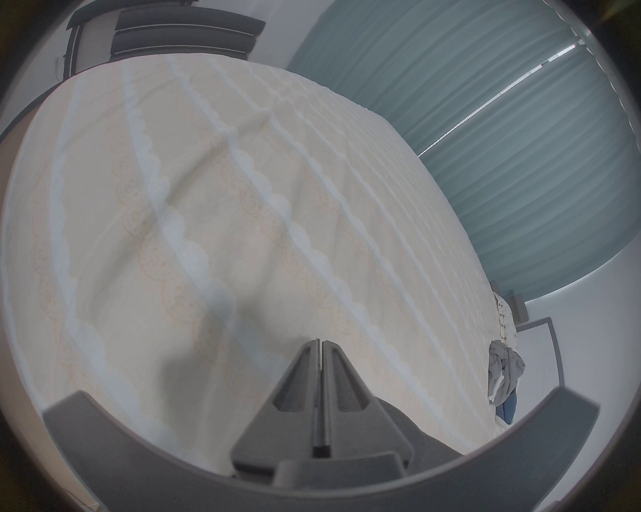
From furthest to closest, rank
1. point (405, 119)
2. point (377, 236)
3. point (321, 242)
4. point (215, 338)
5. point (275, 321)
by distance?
point (405, 119) > point (377, 236) > point (321, 242) > point (275, 321) > point (215, 338)

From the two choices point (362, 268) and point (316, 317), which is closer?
point (316, 317)

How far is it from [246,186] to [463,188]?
1.57 meters

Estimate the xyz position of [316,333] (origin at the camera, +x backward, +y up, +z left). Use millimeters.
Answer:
(-115, -54, 2)

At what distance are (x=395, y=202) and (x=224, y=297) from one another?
29.5 cm

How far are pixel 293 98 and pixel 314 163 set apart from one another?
0.652 ft

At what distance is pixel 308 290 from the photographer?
4.92 inches

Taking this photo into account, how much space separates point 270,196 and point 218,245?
0.199 ft

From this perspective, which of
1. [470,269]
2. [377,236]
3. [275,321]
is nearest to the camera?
[275,321]

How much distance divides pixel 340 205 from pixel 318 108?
10.75 inches

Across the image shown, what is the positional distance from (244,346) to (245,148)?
0.16 m

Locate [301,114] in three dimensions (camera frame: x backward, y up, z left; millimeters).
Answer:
(-231, 230, 29)

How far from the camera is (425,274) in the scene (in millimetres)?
248

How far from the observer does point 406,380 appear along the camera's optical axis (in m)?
0.14

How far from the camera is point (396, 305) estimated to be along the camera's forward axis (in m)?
0.18

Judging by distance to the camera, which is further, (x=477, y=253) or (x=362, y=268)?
(x=477, y=253)

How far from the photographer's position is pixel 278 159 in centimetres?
15.7

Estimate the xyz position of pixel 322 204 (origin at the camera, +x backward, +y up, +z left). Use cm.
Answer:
(-16.8, 5.2, -0.3)

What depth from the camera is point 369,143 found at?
1.160 feet

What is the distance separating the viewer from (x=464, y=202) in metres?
1.08

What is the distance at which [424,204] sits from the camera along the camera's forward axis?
40.5 centimetres

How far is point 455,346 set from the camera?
0.24 m
